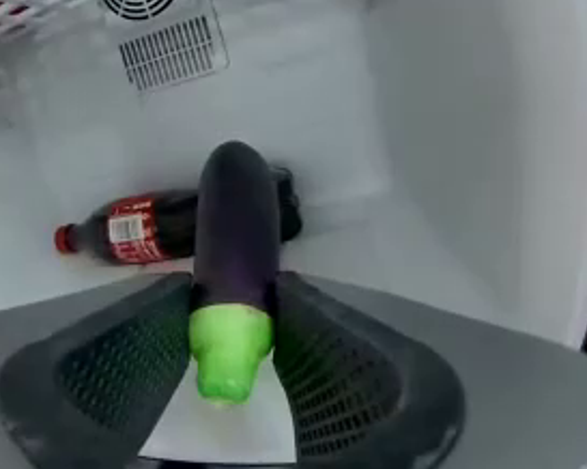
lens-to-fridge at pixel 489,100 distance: 114 mm.
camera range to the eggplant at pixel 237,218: 118 mm.
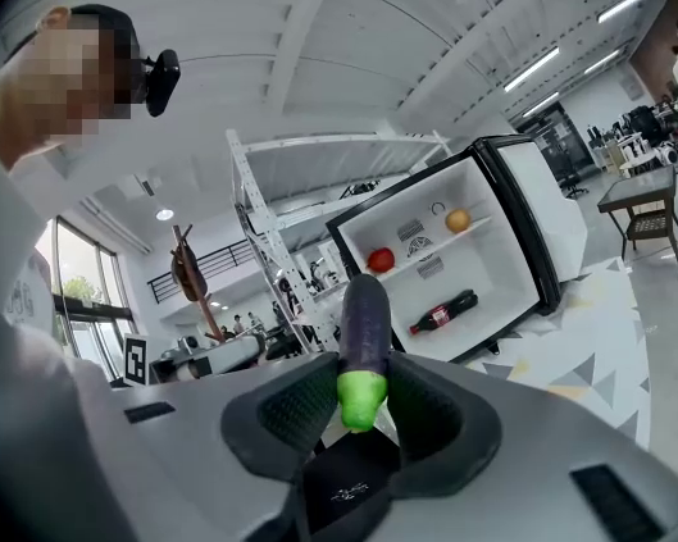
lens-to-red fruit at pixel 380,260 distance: 556 mm.
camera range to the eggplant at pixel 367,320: 116 mm.
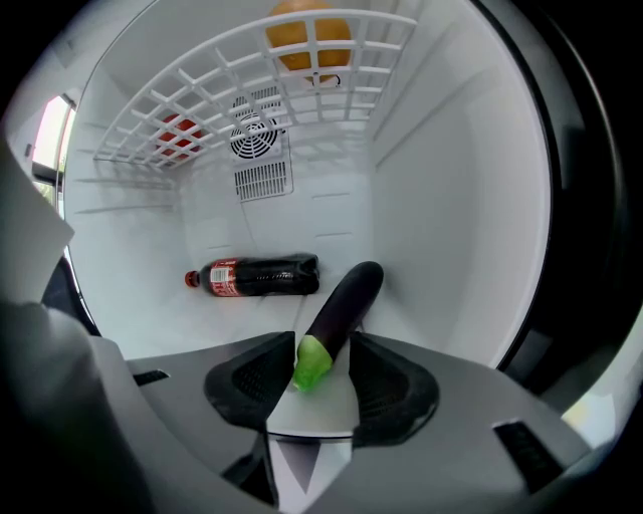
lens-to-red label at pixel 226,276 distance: 194 mm.
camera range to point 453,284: 72 mm.
